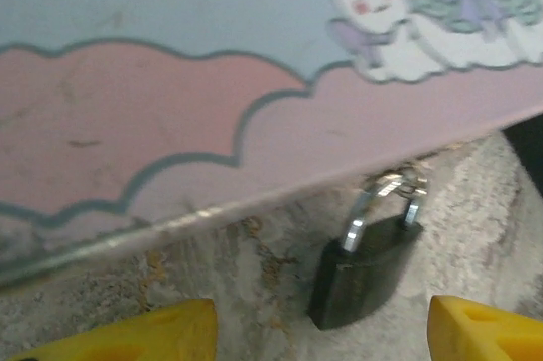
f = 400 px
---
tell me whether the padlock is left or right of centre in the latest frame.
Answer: Right.
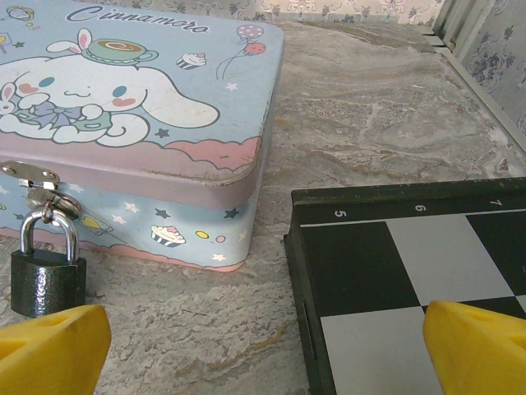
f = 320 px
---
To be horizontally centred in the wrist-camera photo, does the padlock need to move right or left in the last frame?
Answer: Right.
